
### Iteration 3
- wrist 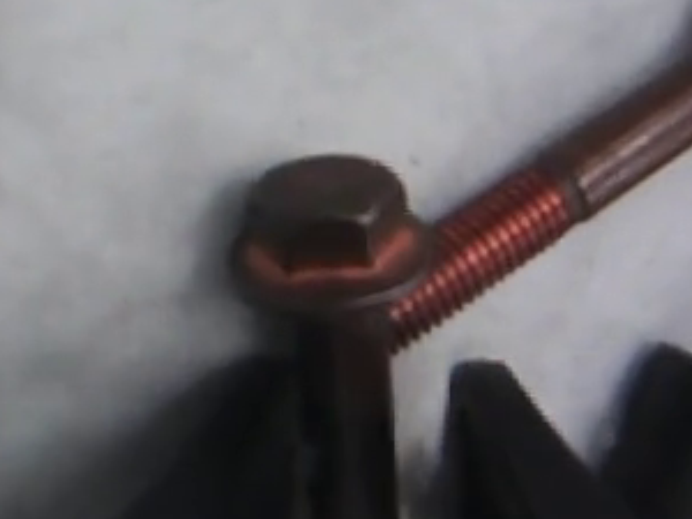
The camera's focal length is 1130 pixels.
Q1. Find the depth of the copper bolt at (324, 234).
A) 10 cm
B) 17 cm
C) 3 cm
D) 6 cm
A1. A) 10 cm


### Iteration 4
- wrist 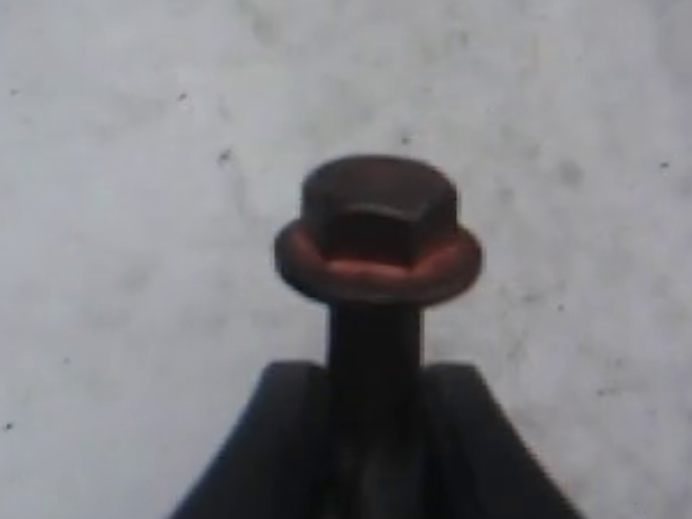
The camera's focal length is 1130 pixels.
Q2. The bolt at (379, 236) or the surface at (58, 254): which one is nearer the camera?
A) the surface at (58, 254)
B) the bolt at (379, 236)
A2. B) the bolt at (379, 236)

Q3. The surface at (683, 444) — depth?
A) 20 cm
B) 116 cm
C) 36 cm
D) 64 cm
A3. C) 36 cm

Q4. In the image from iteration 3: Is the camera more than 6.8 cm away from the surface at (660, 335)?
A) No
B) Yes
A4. B) Yes

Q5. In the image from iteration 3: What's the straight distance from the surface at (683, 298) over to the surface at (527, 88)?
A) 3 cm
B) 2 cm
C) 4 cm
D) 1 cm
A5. C) 4 cm


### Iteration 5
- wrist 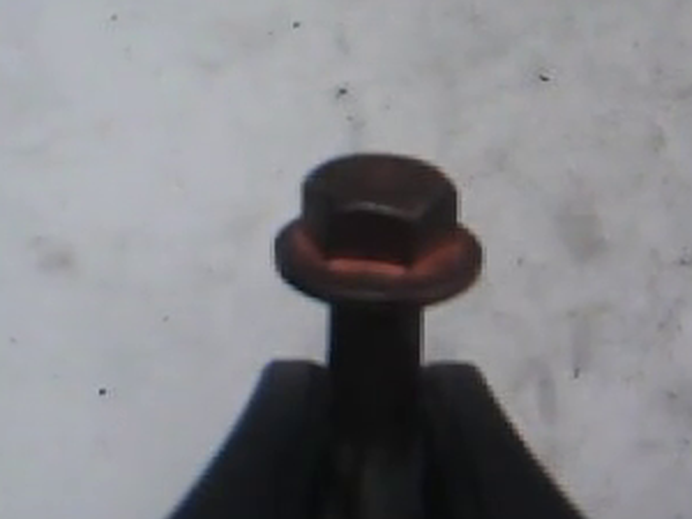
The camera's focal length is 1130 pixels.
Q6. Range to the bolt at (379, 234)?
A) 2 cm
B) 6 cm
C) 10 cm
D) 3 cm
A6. C) 10 cm

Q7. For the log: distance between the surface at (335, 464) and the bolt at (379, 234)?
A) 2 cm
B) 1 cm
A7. A) 2 cm

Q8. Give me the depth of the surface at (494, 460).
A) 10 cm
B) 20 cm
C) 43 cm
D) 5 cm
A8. A) 10 cm

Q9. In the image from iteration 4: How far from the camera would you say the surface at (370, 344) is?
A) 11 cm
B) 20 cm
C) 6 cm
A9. A) 11 cm

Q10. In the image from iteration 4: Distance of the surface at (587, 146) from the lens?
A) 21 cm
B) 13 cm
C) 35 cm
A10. C) 35 cm

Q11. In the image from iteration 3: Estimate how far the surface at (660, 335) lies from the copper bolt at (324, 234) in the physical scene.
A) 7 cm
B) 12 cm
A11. A) 7 cm

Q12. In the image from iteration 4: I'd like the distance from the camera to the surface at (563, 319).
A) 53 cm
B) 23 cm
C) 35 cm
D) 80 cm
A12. C) 35 cm

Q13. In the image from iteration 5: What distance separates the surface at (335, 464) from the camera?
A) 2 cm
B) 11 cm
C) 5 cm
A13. B) 11 cm

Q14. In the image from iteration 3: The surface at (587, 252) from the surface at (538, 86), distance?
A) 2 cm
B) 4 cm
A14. A) 2 cm

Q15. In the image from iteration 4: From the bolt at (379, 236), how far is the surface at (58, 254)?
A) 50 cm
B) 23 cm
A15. B) 23 cm

